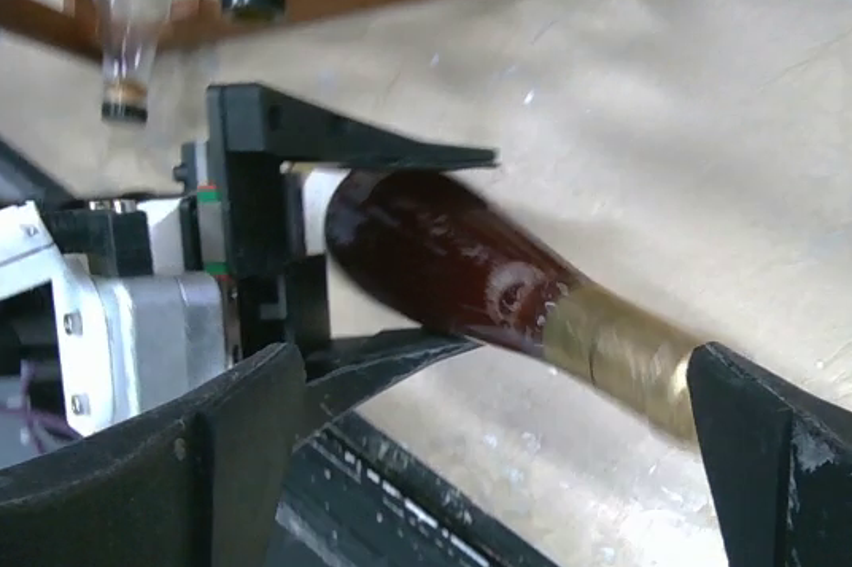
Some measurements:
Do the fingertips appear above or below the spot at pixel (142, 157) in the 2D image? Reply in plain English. In the 2D image, the fingertips are below the spot at pixel (142, 157).
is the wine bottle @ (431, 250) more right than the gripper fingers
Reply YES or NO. NO
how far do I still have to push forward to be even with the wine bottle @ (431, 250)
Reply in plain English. The forward distance from the fingertips along the tool axis to the wine bottle @ (431, 250) is 10.5 centimetres.
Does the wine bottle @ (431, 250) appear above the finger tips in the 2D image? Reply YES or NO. YES.
